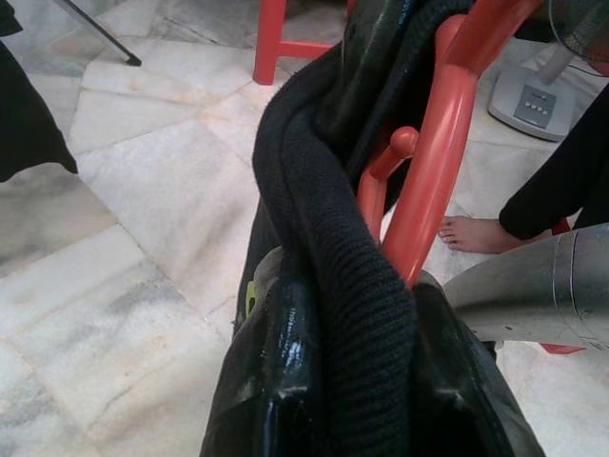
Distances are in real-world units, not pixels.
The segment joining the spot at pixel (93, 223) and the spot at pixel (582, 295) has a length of 35.1 inches.
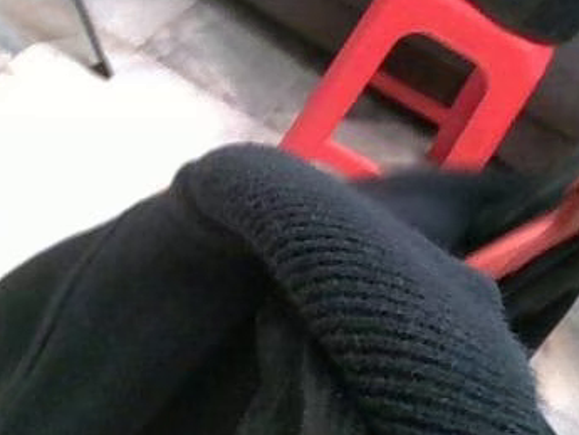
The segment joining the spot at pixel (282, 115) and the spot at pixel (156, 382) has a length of 50.3 inches.
